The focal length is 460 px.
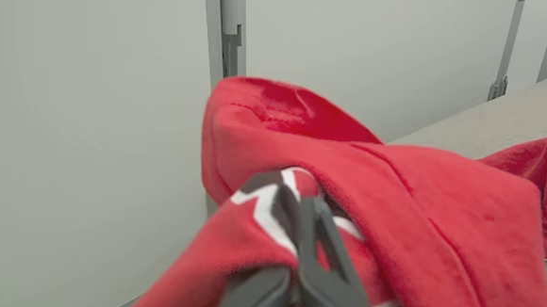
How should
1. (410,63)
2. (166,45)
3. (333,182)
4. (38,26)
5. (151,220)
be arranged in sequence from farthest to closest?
1. (410,63)
2. (151,220)
3. (166,45)
4. (38,26)
5. (333,182)

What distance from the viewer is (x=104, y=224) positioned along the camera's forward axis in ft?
2.299

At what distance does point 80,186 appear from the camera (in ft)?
2.145

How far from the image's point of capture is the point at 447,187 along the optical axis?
0.435ft

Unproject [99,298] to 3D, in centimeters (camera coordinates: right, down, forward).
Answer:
(-27.5, 23.1, 73.6)

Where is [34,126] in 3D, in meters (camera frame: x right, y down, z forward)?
(-0.292, -0.032, 0.586)

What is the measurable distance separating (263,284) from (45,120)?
1.937 feet

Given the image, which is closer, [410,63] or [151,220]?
[151,220]

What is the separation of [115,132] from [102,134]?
19mm

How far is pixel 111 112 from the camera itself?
650mm

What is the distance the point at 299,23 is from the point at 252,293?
80.3 centimetres

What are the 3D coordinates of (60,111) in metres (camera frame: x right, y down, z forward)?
(-0.267, -0.052, 0.604)

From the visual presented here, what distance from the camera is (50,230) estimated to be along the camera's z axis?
0.642m

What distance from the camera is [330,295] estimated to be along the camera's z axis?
76mm

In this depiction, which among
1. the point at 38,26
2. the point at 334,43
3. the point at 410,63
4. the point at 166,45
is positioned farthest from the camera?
the point at 410,63

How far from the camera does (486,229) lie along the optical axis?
130 millimetres

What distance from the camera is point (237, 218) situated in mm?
94

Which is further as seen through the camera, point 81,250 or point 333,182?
point 81,250

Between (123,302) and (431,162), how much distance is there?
2.436 feet

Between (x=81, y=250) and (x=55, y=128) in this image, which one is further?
(x=81, y=250)

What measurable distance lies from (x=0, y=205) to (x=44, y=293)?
158mm

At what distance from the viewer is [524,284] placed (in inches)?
4.93

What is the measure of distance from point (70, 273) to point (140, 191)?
0.509 ft
